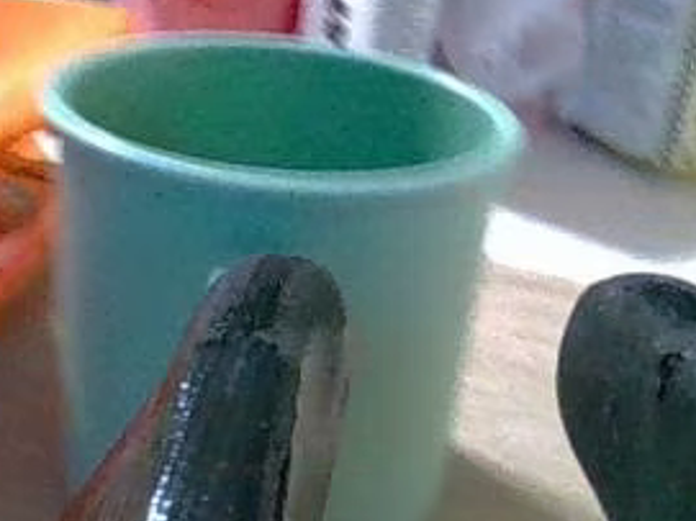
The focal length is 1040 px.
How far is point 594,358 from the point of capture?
96 mm

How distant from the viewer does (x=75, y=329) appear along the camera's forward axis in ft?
0.586

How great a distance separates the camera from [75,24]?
286mm

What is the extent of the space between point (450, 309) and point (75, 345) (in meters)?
0.064

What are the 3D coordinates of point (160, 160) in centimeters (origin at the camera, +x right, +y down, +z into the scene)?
(-2.8, -1.5, 15.6)

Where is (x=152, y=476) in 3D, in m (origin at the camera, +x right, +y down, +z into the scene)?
(-0.012, 0.013, 0.065)

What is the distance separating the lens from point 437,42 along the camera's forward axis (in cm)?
39.6

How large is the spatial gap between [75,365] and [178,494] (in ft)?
0.411

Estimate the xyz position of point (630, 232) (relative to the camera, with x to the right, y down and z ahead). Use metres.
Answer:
(0.095, -0.010, 0.349)

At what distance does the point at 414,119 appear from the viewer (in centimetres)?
21.2

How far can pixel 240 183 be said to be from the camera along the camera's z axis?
15.3cm

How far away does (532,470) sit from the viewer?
0.222 meters

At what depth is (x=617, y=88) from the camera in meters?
0.400

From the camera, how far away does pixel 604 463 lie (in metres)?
0.093
